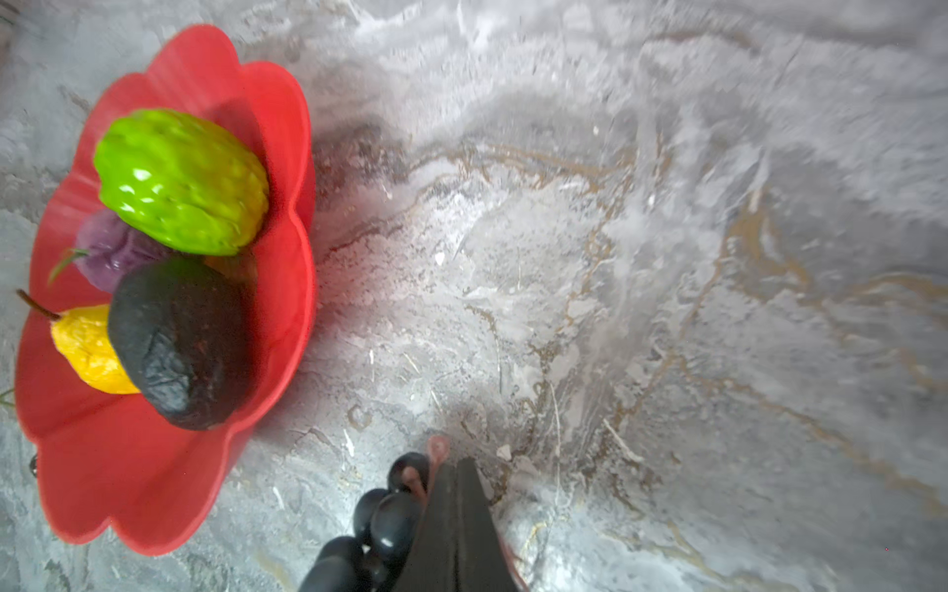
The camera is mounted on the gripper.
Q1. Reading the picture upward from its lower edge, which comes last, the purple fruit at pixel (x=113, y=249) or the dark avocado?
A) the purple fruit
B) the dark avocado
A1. A

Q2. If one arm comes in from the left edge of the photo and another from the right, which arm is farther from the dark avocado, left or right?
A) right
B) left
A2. A

